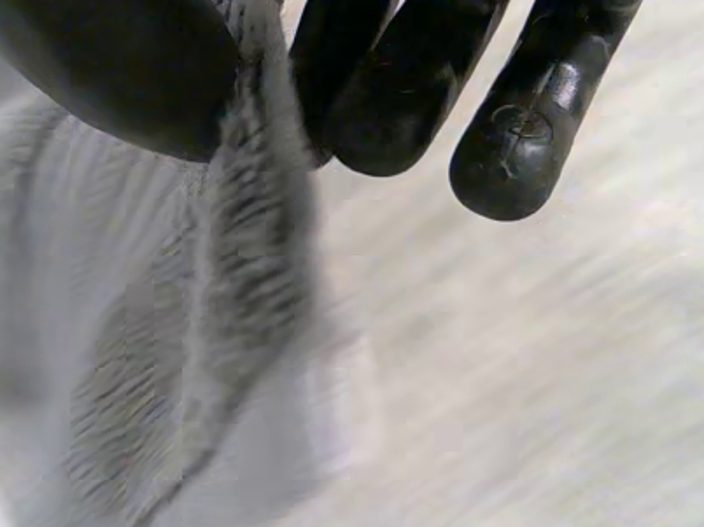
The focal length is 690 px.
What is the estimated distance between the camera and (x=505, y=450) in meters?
0.528

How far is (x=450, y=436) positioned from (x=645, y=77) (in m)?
0.317

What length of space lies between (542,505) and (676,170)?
268 millimetres

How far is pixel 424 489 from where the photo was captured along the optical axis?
1.743 ft

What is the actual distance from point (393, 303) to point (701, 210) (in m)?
0.239

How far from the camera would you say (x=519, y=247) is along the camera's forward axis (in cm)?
54.6

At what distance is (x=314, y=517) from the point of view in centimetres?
53.8

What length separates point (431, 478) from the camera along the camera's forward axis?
0.532 m

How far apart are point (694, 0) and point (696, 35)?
30 millimetres

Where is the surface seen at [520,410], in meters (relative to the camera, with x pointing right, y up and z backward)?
(0.124, -0.108, -0.531)

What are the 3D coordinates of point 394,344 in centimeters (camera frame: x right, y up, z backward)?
(3.2, -6.2, -54.8)

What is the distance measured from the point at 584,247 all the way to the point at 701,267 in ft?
0.269

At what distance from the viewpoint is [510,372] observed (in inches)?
21.05

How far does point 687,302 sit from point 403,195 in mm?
222

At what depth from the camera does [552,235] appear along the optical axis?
0.545 meters

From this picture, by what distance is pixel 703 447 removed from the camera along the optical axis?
0.513m

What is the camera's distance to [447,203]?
1.829 ft

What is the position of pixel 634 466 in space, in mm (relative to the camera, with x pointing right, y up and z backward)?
(199, -143, -517)
